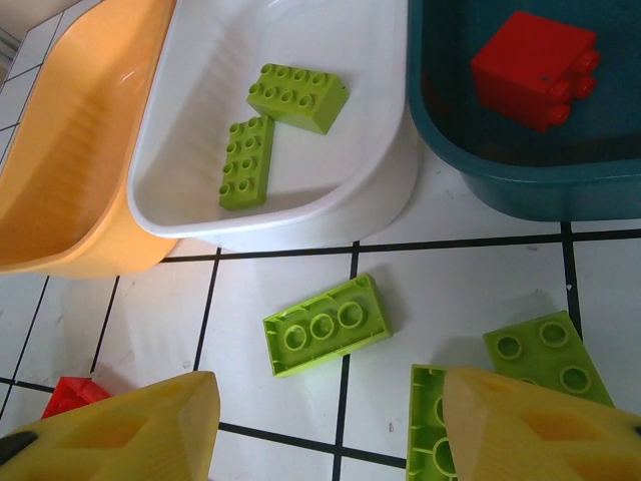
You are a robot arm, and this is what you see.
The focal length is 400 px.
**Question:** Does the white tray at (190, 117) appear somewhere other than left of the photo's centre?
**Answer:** no

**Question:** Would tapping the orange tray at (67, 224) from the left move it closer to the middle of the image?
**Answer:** yes

